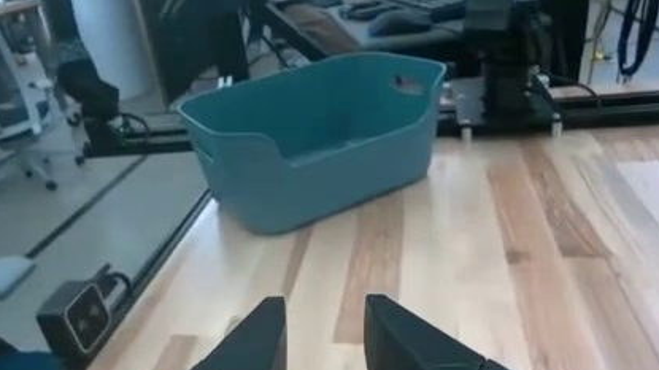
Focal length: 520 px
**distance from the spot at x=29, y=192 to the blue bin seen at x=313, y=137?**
About 113.2 inches, straight-line.

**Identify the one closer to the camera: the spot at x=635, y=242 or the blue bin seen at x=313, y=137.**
The spot at x=635, y=242, it seems.

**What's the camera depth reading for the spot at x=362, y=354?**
The camera is 14.4 inches from the spot at x=362, y=354.

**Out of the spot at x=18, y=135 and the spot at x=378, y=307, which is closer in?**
The spot at x=378, y=307, I think.

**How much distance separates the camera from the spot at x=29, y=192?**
Looks like 115.9 inches.

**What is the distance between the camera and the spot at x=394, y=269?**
Looks like 18.0 inches.

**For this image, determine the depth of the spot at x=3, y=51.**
Close to 114.7 inches.

